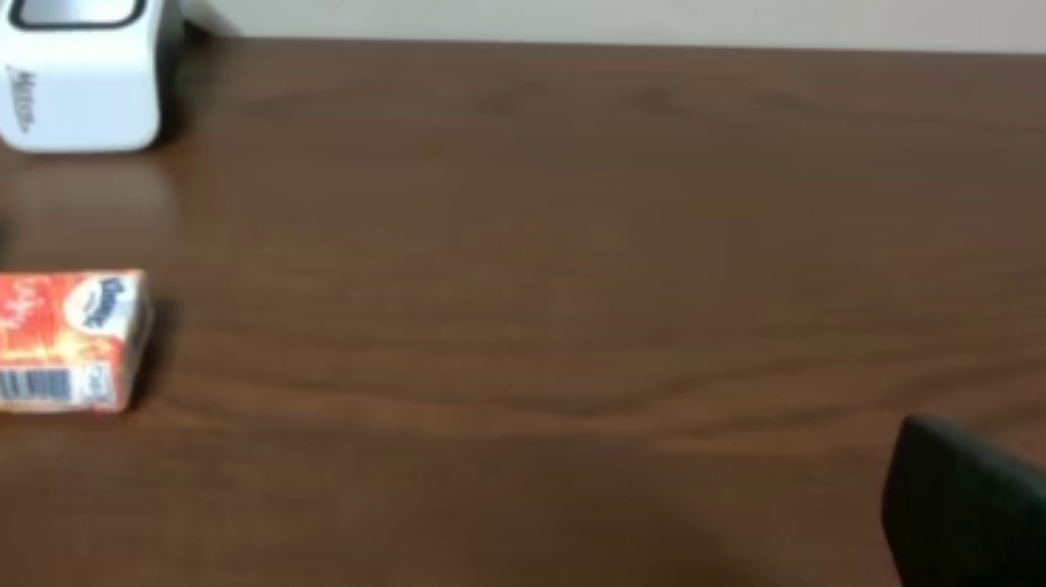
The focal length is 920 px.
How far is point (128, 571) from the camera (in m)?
0.27
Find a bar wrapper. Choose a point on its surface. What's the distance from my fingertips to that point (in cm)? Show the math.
Where the fingertips would meet: at (400, 518), depth ~ 9.5 cm
Bar wrapper: at (35, 336), depth ~ 31.5 cm
Ahead = object depth - fingertip depth = 31.5 - 9.5 = 22.0 cm
Right of the fingertips ~ -12.6 cm
Down from the fingertips ~ 1.9 cm
Total distance = sqrt(ahead**2 + right**2 + down**2) = sqrt(22.0**2 + (-12.6)**2 + 1.9**2) = 25.4 cm
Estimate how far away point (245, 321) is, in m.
0.37
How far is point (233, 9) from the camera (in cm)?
60.9
